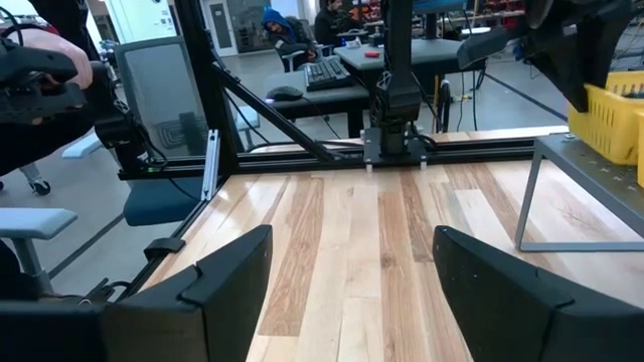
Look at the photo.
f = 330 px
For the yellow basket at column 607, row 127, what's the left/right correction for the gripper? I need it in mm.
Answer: 234 millimeters right
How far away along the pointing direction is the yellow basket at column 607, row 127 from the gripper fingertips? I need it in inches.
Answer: ~7.2 inches
